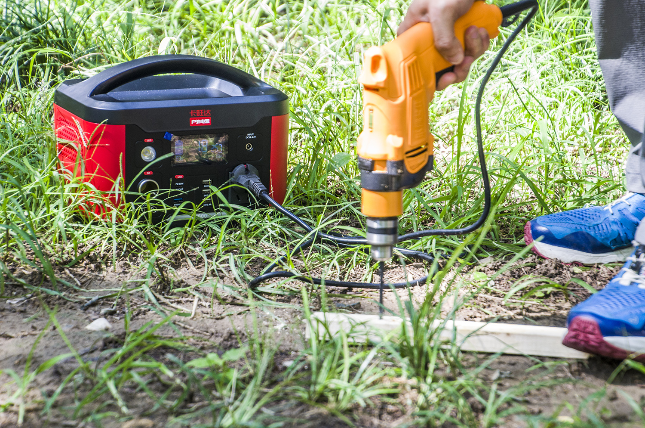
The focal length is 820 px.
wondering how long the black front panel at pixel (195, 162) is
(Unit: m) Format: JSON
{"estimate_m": 0.197}

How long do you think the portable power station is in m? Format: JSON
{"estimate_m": 0.309}

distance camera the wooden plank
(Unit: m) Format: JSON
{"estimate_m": 0.874}

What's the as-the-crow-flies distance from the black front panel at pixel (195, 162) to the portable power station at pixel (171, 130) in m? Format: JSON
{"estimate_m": 0.060}

